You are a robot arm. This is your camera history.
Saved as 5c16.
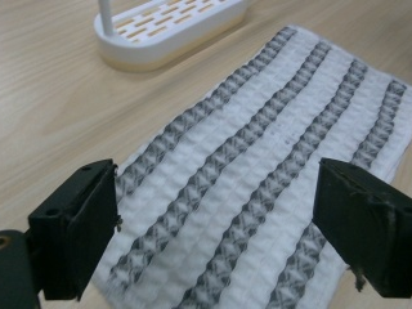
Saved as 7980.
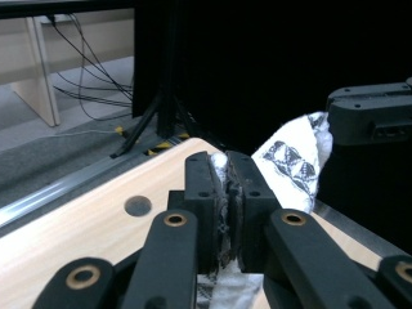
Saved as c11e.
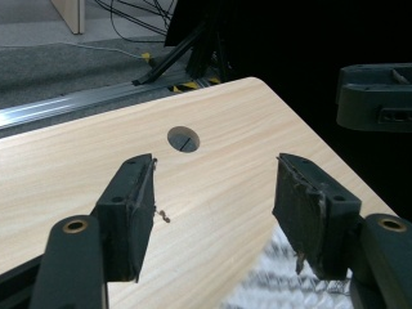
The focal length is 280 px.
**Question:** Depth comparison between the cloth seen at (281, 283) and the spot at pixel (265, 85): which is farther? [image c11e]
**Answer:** The spot at pixel (265, 85) is further away.

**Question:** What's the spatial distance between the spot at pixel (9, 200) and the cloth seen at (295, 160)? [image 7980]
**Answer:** Roughly 1.391 metres in a straight line.

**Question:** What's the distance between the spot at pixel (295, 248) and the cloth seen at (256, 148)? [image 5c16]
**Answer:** It comes to 0.070 metres.

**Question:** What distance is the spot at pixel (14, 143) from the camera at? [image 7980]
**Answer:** Roughly 1.421 metres.

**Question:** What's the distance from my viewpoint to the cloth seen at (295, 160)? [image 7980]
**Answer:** I'd estimate 0.114 metres.

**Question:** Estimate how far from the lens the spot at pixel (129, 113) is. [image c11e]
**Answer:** I'd say 0.400 metres.

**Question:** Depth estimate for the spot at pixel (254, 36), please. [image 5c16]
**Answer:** 0.278 metres, roughly.

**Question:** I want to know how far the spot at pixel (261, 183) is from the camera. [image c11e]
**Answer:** Depth: 0.404 metres.

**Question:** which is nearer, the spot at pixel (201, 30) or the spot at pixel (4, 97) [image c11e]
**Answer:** The spot at pixel (4, 97) is nearer the lens.

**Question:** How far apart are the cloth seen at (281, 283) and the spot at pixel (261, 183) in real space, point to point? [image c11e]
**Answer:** approx 0.138 metres

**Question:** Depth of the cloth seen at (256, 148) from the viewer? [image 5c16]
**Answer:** Close to 0.198 metres.

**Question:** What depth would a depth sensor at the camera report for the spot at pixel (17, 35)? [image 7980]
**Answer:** Approximately 1.225 metres.

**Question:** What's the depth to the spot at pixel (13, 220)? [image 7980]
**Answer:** 1.102 metres from the camera.

